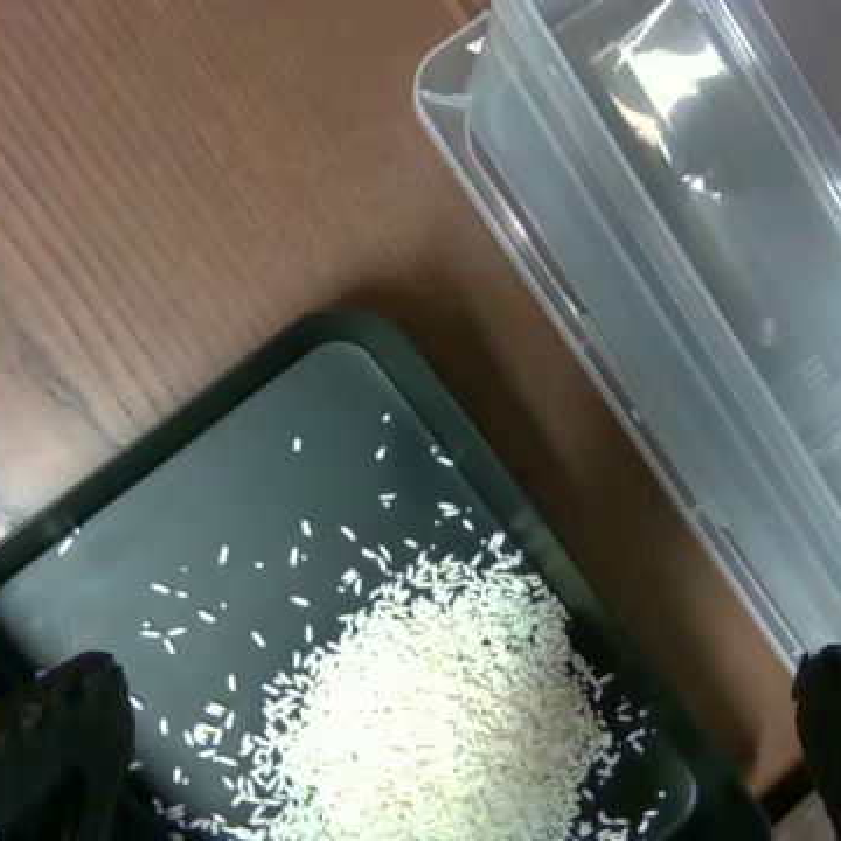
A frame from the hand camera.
The side-to-side move that centers the gripper on the black tray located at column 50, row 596 is 142 mm to the left.
The forward offset of the black tray from the gripper's fingertips along the gripper's axis is 138 mm.
